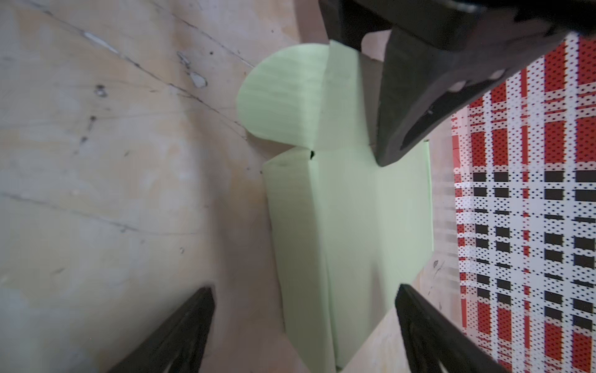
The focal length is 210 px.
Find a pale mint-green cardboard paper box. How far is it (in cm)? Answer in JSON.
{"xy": [315, 78], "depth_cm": 7.9}
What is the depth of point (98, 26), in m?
0.07
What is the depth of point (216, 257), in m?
0.10
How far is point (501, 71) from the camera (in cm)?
7.7
